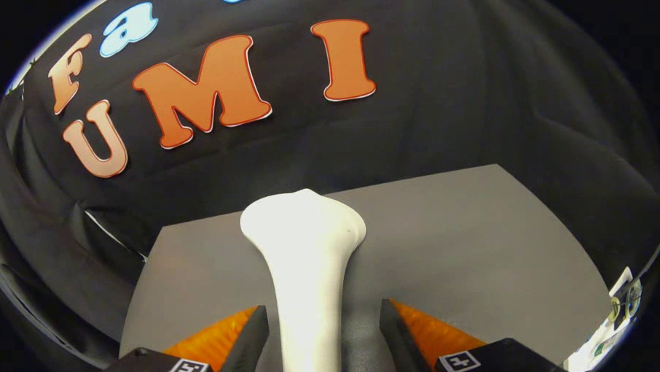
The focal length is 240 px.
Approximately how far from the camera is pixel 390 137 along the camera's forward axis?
0.88 meters

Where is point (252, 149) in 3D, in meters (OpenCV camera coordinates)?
(-0.247, -0.140, 0.720)

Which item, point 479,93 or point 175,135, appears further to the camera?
point 479,93

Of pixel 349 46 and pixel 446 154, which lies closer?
pixel 349 46

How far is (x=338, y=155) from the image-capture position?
2.792 feet

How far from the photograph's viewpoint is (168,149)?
616 mm

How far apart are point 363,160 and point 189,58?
0.74 m

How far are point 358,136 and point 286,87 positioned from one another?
32.8 centimetres

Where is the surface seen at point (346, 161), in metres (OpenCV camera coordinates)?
(0.061, -0.106, 0.877)

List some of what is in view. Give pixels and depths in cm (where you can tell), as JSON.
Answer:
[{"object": "steamer", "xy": [307, 292]}, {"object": "small square marker", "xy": [189, 369]}, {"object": "booth wall", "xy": [490, 87], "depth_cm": 71.7}]

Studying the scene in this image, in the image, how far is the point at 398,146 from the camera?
90.4 cm

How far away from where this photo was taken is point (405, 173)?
3.235 ft

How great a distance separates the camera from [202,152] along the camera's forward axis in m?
0.67

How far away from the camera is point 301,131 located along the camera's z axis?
752 mm

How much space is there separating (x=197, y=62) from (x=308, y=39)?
339 mm

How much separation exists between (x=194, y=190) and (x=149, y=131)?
29.8 centimetres

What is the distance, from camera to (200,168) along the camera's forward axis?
0.69 metres
